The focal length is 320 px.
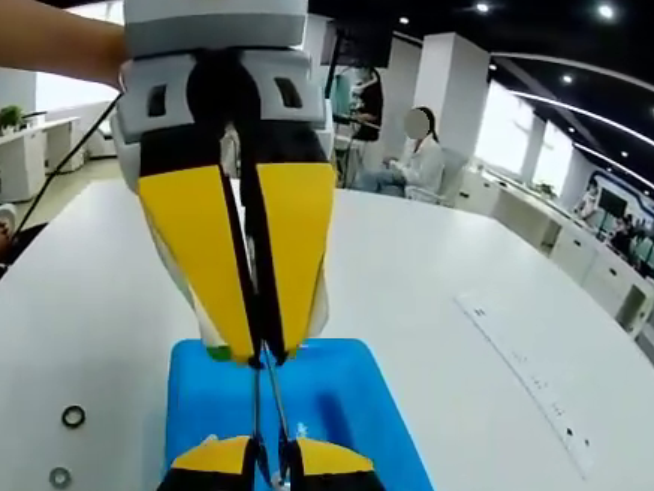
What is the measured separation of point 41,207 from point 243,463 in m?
3.14

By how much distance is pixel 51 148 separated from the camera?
2.63m

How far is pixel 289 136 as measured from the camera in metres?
0.10

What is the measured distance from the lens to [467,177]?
3.20 meters

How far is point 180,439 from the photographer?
120 mm

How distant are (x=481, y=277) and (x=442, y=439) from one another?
35.8cm

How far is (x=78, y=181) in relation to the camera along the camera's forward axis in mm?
2637

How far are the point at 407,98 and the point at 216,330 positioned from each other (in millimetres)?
4914

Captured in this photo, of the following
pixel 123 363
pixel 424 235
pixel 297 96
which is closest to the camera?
pixel 297 96

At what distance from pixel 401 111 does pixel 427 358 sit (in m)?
4.67

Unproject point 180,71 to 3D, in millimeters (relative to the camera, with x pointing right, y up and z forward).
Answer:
(-53, 72, 102)

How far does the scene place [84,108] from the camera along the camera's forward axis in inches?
119.91

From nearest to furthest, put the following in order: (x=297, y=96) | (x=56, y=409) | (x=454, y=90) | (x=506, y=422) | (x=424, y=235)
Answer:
(x=297, y=96), (x=56, y=409), (x=506, y=422), (x=424, y=235), (x=454, y=90)

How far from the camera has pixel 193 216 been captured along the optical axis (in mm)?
76

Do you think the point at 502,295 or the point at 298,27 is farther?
the point at 502,295

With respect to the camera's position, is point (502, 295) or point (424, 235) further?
point (424, 235)

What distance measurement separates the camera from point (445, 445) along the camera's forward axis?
19.1 centimetres

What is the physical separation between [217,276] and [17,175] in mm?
3549

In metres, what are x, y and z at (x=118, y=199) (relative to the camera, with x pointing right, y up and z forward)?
(-0.364, 0.096, 0.475)

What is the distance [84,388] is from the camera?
0.16 m

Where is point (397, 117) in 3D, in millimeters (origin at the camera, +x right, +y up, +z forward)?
(1075, 1896, 4336)

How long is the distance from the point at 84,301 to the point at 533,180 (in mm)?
6476
